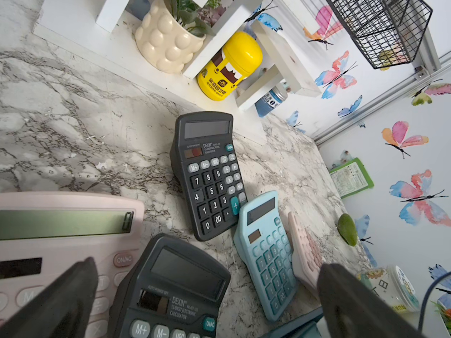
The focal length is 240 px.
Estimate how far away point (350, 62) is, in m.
0.678
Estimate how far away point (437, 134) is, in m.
0.701
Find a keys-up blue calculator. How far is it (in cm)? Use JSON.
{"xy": [261, 243], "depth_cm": 34.9}
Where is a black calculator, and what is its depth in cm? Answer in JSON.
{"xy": [204, 162], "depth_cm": 31.1}
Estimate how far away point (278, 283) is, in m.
0.342
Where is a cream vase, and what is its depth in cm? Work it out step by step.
Pixel: (168, 46)
Opposite edges: (145, 58), (179, 24)
Size in the image = sqrt((179 - 145)**2 + (58 - 24)**2) = 48 px
True size ~ 7.6 cm
Depth = focal length * true size / size in the image = 240 * 7.6 / 48 = 38.0 cm
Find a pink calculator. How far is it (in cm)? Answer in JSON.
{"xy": [34, 232], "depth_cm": 17.2}
